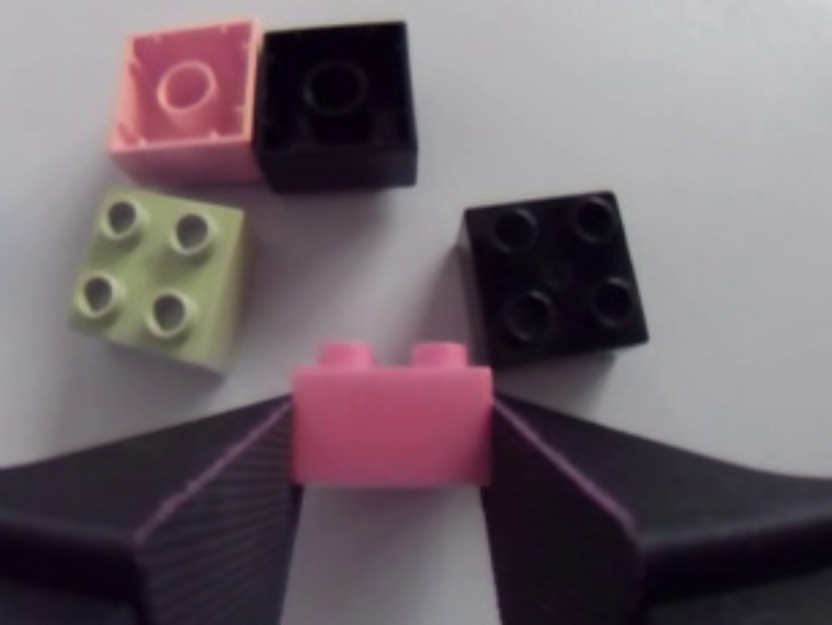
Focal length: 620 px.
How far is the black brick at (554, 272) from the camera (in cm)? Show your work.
Actual size ≈ 3.1 cm
Edge pixels: (542, 199), (568, 355)
Size in pixels = sqrt((568 - 542)^2 + (355 - 199)^2) = 158 px
Depth = focal length * actual size / size in pixels = 620 * 3.1 / 158 = 12.2 cm
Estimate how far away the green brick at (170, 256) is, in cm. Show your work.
Actual size ≈ 3.0 cm
Edge pixels: (143, 349), (187, 199)
Size in pixels = sqrt((187 - 143)^2 + (349 - 199)^2) = 156 px
Depth = focal length * actual size / size in pixels = 620 * 3.0 / 156 = 11.9 cm
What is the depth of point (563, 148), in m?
0.143
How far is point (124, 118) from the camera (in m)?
0.125
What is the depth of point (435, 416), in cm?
9.3
